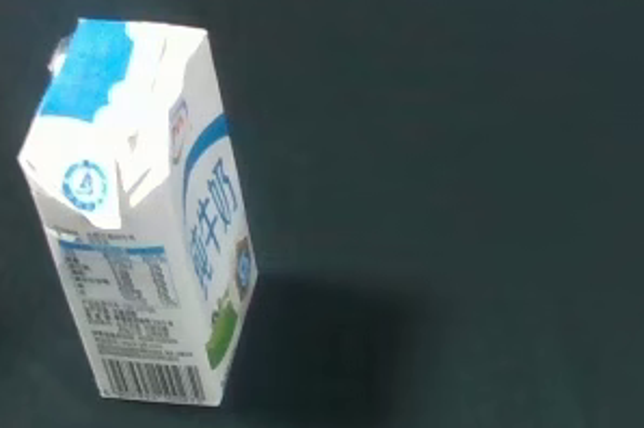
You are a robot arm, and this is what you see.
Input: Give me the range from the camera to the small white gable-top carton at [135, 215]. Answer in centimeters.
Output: Looks like 37.8 centimeters.
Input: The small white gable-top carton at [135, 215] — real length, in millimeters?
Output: Somewhere around 126 millimeters.
